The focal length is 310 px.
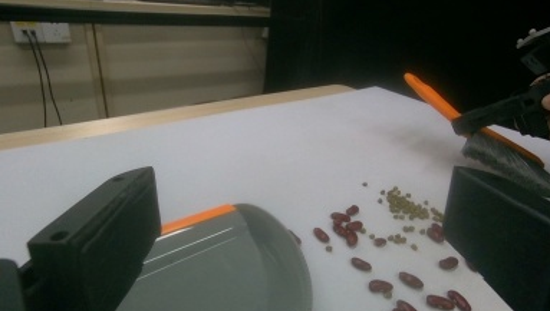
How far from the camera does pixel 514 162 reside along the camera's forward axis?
36.9cm

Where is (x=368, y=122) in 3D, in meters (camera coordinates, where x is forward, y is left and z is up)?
(0.508, -0.151, 0.053)

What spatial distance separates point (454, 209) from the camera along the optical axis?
0.089 m

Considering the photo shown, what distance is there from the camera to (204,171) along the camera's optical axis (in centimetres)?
32.4

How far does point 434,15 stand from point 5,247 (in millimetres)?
1118

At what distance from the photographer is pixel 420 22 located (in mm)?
1006

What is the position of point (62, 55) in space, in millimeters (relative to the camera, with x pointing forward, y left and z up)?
(1197, 834, 395)

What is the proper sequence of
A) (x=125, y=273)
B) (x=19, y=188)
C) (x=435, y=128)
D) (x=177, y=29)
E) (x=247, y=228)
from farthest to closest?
(x=177, y=29) > (x=435, y=128) > (x=19, y=188) > (x=247, y=228) > (x=125, y=273)

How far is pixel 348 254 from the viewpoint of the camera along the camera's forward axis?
9.50 inches

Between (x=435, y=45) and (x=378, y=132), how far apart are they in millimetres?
661

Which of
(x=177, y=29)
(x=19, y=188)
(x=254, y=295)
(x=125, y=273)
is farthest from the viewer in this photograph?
(x=177, y=29)

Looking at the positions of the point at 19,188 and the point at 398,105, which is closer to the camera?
the point at 19,188

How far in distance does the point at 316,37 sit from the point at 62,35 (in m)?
1.081

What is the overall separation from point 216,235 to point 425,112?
0.512 meters

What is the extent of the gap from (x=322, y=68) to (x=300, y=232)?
1.423 m

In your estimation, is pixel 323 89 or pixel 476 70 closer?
pixel 323 89

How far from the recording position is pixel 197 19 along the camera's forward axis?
1.155 m

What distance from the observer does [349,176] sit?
0.347 metres

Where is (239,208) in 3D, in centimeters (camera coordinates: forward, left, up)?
(26.1, 3.0, -4.5)

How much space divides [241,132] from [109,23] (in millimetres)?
826

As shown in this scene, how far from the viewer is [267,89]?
1.741 metres

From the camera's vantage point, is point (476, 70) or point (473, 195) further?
point (476, 70)

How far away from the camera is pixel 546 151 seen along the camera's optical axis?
18.95 inches
